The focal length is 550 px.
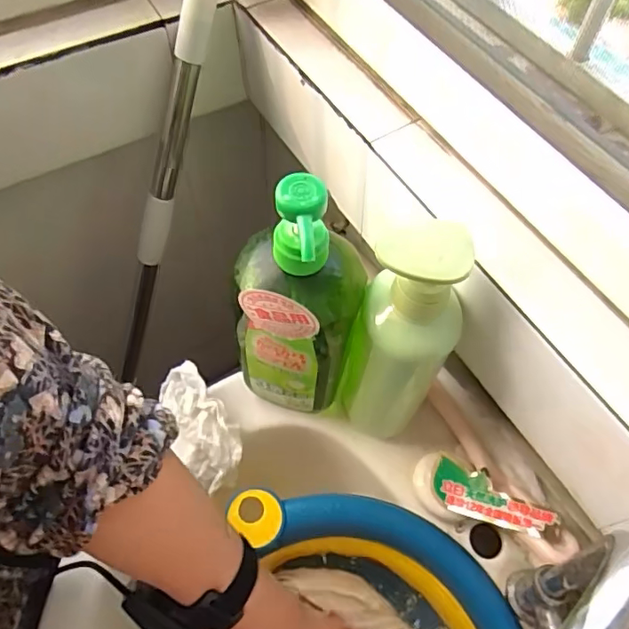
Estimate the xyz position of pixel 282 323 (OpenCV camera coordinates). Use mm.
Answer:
(-21, 6, 371)

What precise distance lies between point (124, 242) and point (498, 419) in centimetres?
50.5

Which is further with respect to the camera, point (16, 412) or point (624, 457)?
point (624, 457)

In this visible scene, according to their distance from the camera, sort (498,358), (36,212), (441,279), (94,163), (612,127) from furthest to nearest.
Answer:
(36,212) → (94,163) → (612,127) → (498,358) → (441,279)

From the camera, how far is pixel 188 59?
498 mm

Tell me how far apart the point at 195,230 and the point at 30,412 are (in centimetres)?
60.3

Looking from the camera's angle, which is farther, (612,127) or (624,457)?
(612,127)

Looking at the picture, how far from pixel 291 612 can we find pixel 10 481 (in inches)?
9.35

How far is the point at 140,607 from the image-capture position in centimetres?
39.8

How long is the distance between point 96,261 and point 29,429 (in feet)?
1.640

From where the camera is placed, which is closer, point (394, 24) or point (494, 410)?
point (394, 24)

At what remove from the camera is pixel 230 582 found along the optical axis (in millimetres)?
380

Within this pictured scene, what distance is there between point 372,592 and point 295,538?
3.19 inches

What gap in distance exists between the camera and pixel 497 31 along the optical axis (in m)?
0.526

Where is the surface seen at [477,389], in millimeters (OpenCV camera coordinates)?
(137, 63, 459)

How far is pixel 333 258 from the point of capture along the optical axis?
40.0 cm

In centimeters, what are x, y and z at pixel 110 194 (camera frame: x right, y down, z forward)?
(-24.1, -14.2, 64.6)

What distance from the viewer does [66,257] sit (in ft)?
2.370

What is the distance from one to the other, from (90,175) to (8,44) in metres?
0.180

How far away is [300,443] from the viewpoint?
0.550 metres

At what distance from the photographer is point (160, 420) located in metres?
0.344

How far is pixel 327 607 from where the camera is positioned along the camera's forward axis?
46.7 centimetres

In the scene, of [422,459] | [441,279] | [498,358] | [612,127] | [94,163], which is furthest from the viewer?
[94,163]
